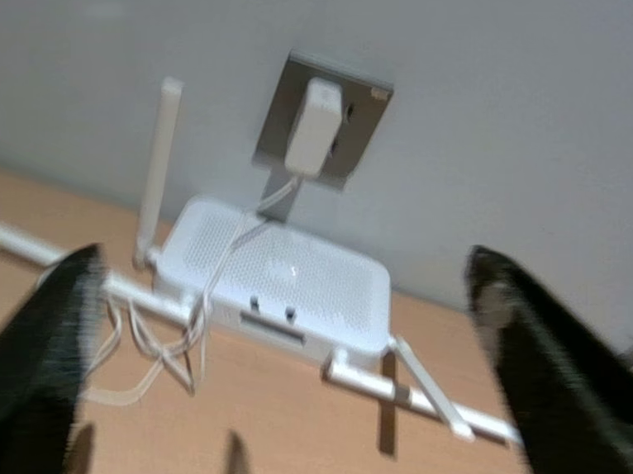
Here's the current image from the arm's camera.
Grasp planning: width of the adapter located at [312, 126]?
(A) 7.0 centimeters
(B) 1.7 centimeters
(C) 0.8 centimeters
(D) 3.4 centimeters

D

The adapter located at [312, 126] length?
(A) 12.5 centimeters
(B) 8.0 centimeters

B

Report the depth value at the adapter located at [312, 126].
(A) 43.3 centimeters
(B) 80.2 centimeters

A

